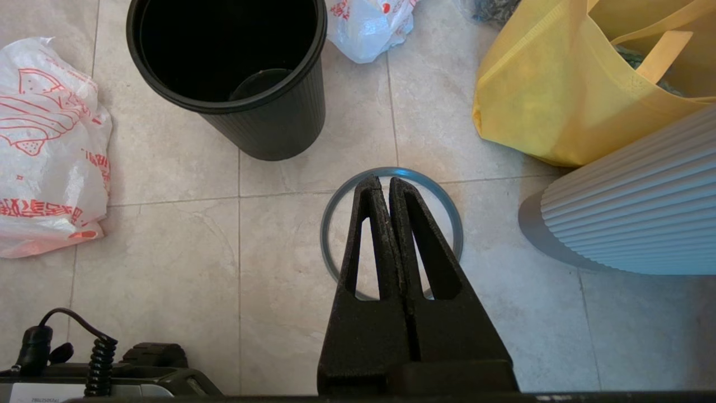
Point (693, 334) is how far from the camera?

59.7 cm.

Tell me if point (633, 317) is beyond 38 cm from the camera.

Yep.

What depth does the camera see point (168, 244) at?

Around 64.8 cm.

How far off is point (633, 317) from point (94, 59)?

roughly 114.3 cm

